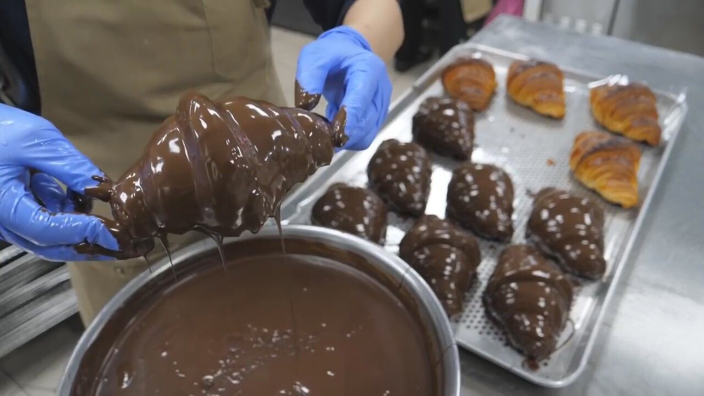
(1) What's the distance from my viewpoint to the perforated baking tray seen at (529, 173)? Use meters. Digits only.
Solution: 0.942
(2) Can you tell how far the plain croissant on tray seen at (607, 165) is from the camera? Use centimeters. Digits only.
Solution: 87.9
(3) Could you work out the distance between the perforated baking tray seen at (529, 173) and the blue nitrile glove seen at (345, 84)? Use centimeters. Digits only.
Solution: 31.8
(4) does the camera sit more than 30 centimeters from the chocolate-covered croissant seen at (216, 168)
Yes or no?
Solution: yes
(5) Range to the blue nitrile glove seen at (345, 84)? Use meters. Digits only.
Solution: 0.729
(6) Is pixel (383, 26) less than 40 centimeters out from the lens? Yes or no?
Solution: no
